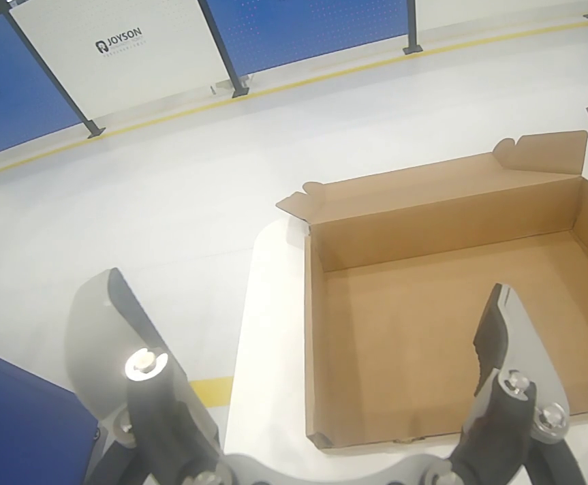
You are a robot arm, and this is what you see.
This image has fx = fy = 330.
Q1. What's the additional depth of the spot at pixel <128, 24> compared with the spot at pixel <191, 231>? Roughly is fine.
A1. It's 0.9 m deeper.

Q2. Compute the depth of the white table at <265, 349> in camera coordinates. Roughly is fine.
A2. Looks like 0.4 m.

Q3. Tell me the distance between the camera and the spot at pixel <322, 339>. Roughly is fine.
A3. That's 0.3 m.

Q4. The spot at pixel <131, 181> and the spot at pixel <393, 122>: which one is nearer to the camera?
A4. That would be the spot at pixel <393, 122>.

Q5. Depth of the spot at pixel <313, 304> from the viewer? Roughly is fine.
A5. 0.3 m from the camera.

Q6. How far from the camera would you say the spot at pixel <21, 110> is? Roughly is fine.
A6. About 3.3 m.

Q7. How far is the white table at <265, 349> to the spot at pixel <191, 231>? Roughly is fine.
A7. Best guess: 1.6 m.

